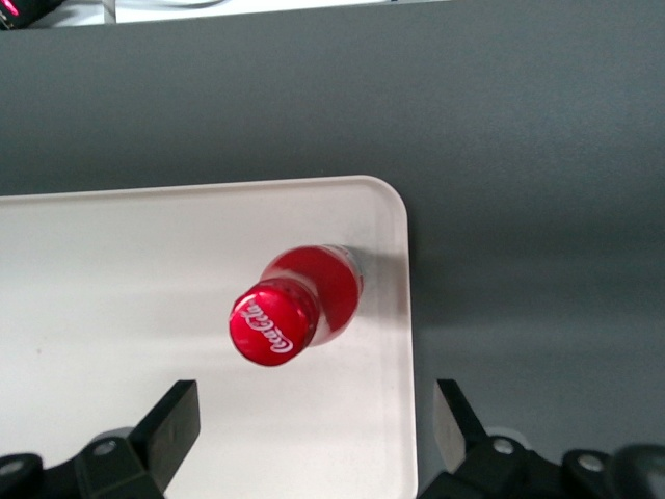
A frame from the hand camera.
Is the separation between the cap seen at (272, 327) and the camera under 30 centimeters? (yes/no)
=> yes
